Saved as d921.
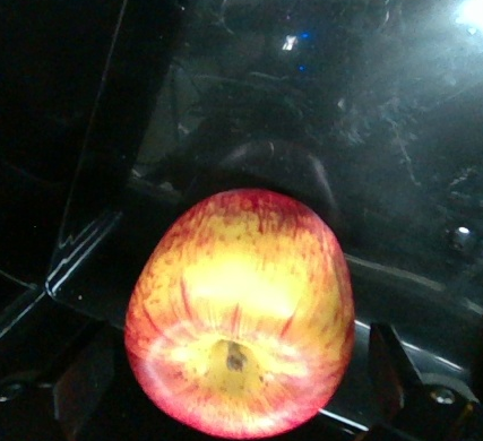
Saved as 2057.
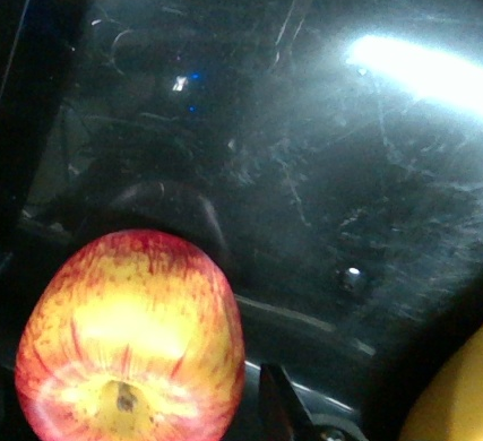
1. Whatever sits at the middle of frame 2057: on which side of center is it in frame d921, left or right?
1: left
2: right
2
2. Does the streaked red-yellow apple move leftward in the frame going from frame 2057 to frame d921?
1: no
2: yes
1
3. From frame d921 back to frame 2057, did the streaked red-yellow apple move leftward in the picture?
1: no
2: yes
2
